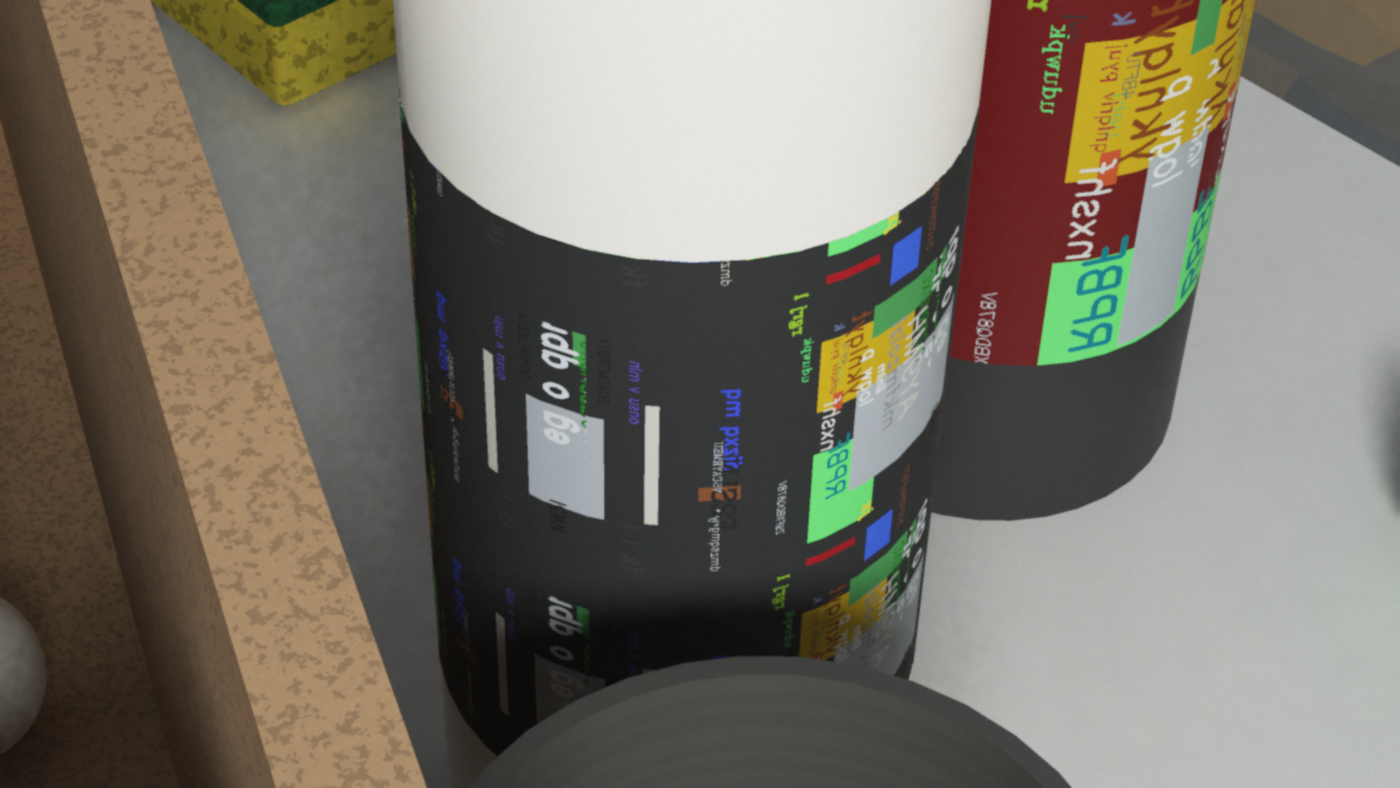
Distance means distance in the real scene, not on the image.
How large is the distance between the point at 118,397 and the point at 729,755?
9.4cm

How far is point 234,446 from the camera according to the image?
26.8 cm

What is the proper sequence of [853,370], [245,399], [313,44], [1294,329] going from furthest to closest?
[313,44]
[1294,329]
[853,370]
[245,399]

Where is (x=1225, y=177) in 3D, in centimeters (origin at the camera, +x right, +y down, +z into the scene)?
(11.4, -4.7, 57.4)

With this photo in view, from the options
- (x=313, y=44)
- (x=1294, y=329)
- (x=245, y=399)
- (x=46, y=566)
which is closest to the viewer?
(x=245, y=399)

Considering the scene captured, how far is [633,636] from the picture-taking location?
0.37 m

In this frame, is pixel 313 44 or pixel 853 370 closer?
pixel 853 370

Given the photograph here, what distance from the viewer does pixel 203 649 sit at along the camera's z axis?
0.29 metres

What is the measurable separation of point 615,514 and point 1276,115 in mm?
286

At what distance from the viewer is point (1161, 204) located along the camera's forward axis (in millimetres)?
454

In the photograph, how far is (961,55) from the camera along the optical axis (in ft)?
1.06

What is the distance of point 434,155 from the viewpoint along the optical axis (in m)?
0.33

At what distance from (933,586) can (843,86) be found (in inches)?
7.61

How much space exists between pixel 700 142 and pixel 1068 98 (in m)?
0.14

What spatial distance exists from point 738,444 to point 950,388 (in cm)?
14.0

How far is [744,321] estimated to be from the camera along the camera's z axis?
328mm

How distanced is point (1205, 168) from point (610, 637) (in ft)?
0.50

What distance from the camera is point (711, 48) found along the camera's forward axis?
29.9 cm

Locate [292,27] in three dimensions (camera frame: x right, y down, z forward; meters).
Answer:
(-0.088, -0.079, 0.571)

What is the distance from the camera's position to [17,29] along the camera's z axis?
397 mm

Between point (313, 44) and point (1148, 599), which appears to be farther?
point (313, 44)

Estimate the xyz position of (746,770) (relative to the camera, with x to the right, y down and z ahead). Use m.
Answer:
(0.006, 0.049, 0.342)

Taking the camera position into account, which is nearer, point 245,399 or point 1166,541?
point 245,399
